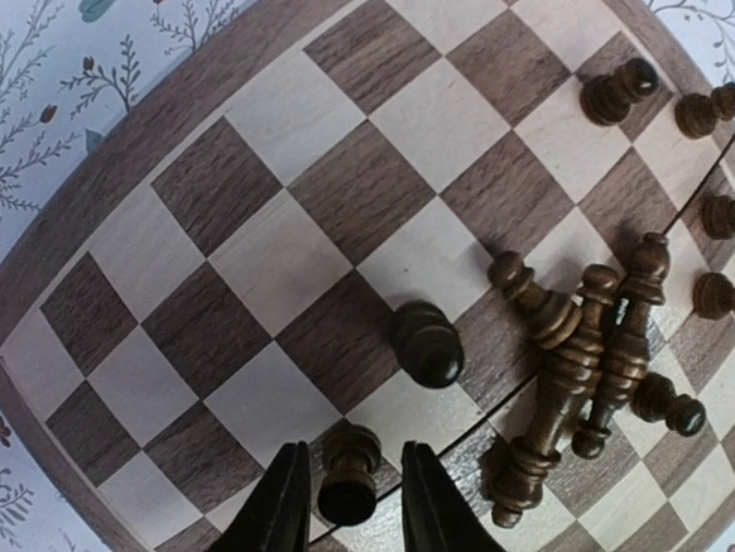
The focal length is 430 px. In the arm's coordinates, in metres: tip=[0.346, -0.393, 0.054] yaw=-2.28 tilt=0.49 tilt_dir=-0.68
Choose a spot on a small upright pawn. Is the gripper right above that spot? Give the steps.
Small upright pawn: pixel (349, 492)
Going straight down, the gripper lands at: (356, 460)
Offset right in the picture ≈ -0.001 m
Offset up in the picture ≈ -0.003 m
Picture right, in the arm's axes = (cos(yaw), sin(yaw)) = (cos(-2.28), sin(-2.28)) = (-0.651, -0.759)
Picture up, in the arm's axes = (-sin(yaw), cos(yaw)) = (0.759, -0.651)
Move = offset right × picture right + offset up × picture up = -0.001 × (-0.651, -0.759) + (-0.003) × (0.759, -0.651) = (-0.002, 0.003) m
Target = tip + move = (0.346, -0.393) + (-0.002, 0.003) = (0.344, -0.390) m
Length of the move = √((-0.002)² + 0.003²) = 0.004 m
Lined up (within 0.02 m)? 0.004 < 0.02, so yes
